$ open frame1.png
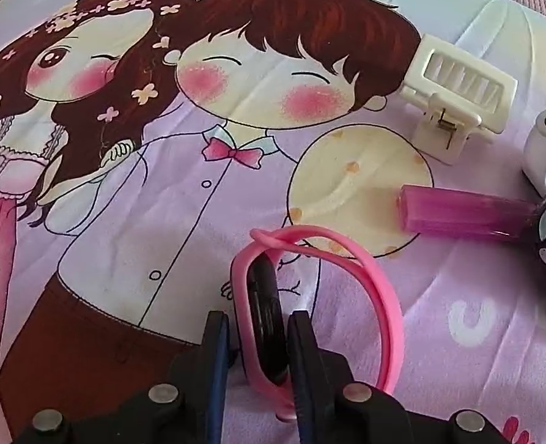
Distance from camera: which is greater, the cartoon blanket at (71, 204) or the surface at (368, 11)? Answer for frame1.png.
The surface at (368, 11)
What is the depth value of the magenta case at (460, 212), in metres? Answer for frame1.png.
0.137 metres
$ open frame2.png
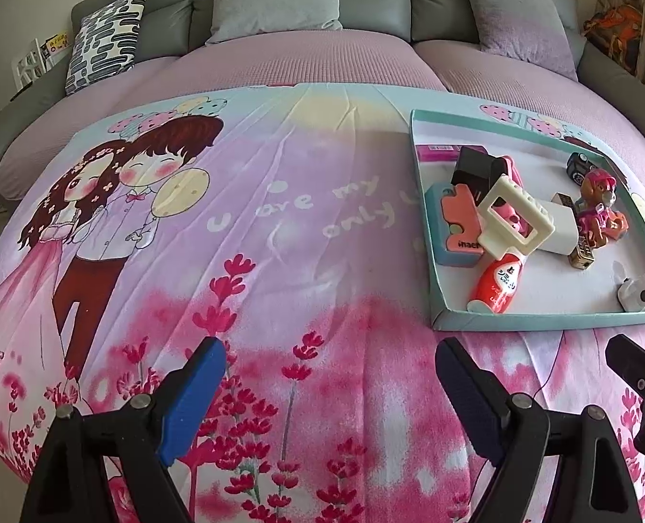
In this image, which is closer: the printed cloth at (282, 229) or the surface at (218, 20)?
The printed cloth at (282, 229)
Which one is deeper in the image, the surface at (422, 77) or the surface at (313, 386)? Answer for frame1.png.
The surface at (422, 77)
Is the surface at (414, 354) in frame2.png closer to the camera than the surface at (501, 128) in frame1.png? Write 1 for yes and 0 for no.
0
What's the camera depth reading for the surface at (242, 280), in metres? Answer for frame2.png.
0.201 metres
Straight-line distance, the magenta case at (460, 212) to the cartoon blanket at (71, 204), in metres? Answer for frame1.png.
0.163 metres
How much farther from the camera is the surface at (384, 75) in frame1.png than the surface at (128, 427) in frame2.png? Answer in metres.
0.121 metres
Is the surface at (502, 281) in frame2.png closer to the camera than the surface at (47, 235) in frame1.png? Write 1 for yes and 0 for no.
0
